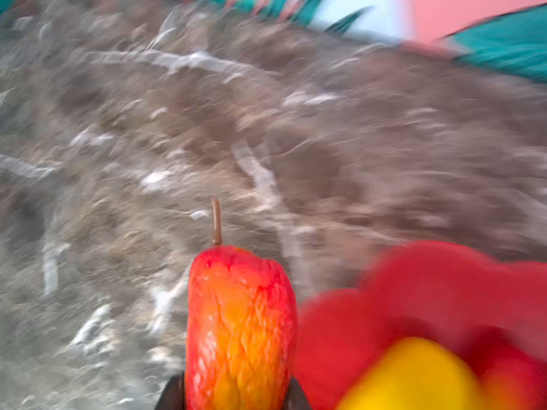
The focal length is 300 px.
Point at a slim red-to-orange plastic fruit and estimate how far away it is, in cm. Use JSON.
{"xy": [243, 307], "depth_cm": 7.5}
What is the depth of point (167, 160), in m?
0.323
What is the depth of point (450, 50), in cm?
32.3
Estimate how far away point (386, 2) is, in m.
0.320
